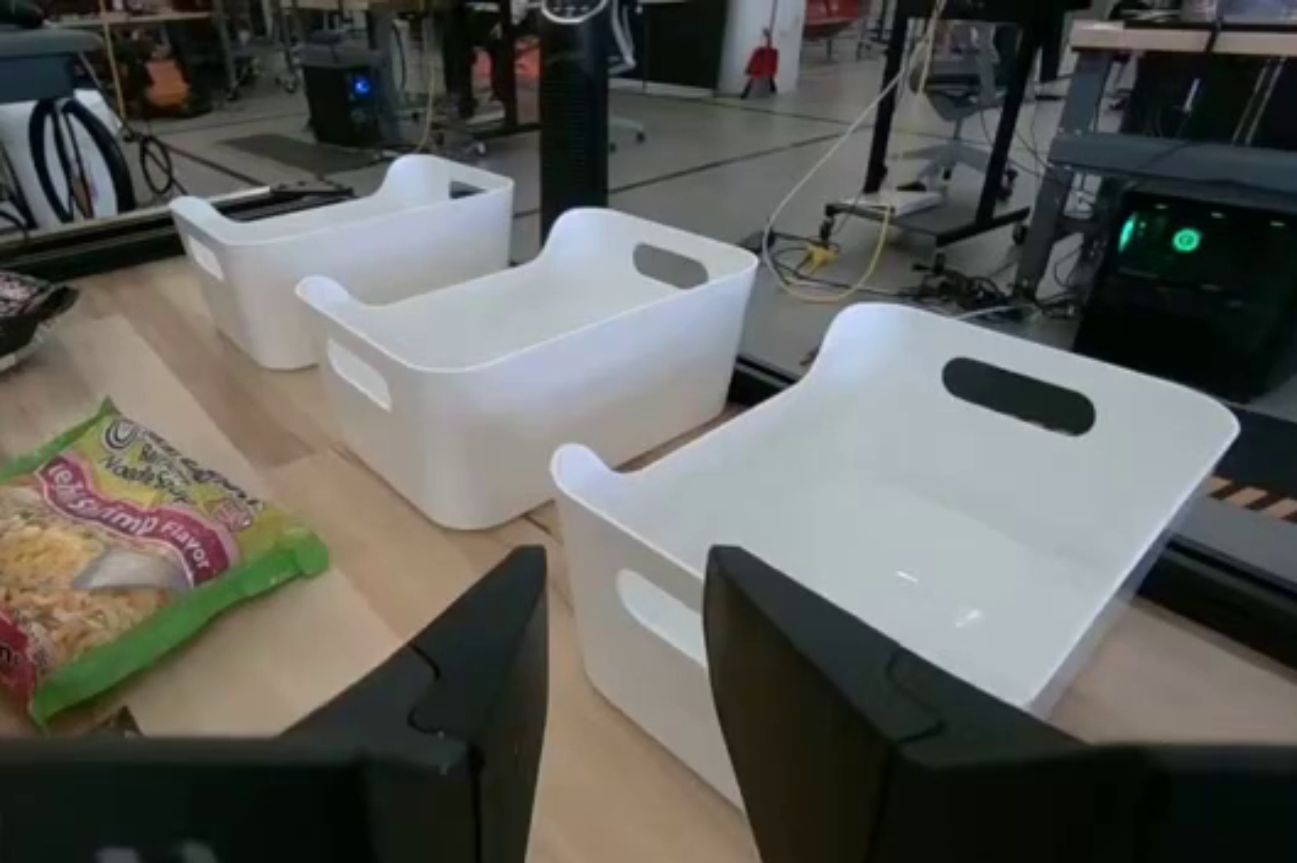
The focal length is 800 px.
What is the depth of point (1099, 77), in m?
2.344
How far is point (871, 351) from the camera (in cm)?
34.9
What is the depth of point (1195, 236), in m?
2.121
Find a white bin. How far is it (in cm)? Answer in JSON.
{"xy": [967, 523], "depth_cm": 33.6}
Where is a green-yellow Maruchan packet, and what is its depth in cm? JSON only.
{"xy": [79, 555], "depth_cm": 26.1}
